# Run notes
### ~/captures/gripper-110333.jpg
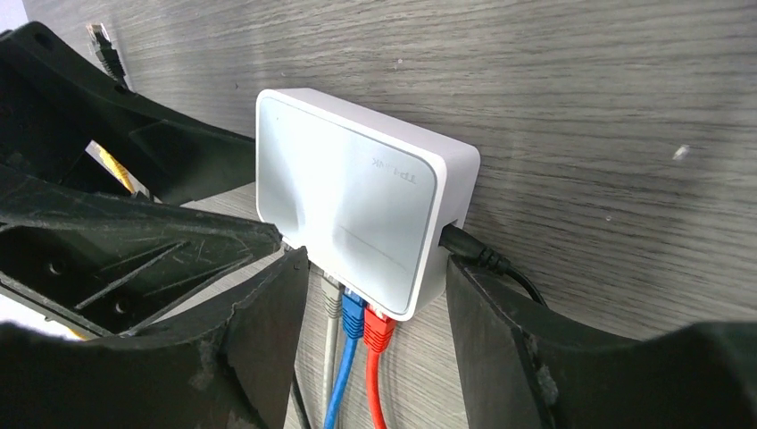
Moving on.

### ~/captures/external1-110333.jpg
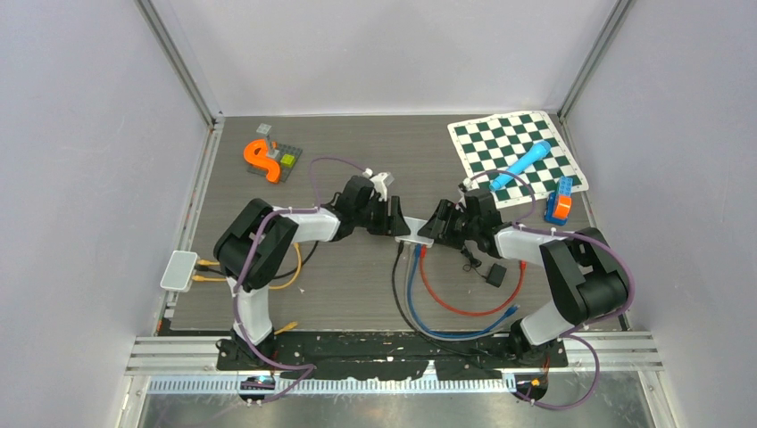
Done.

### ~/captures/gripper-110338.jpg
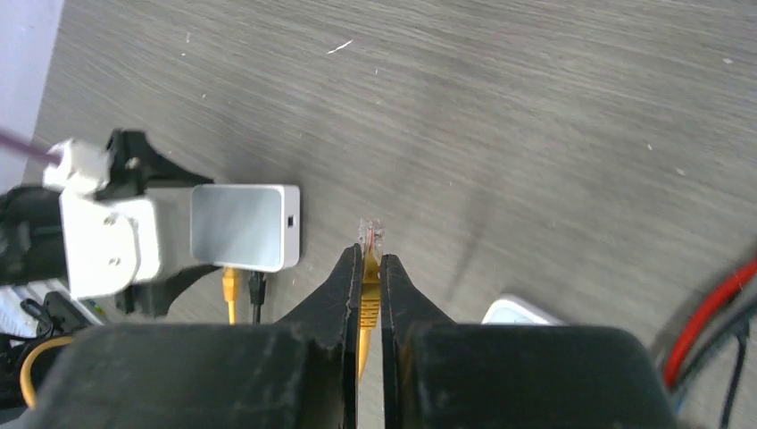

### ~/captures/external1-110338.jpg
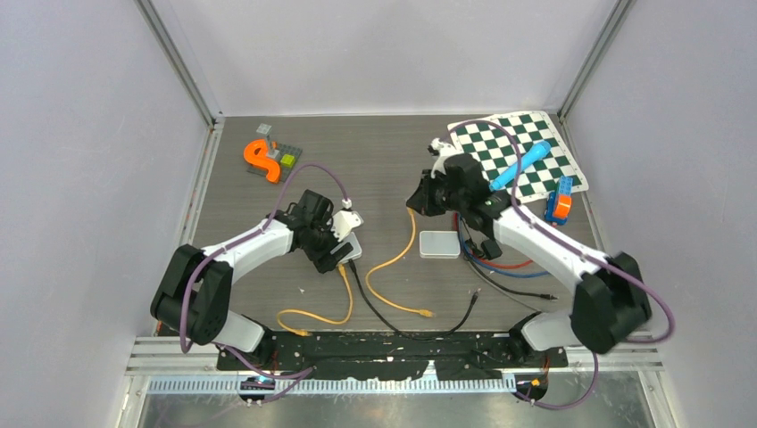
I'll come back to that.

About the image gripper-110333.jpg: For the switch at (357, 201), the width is 0.070 metres.
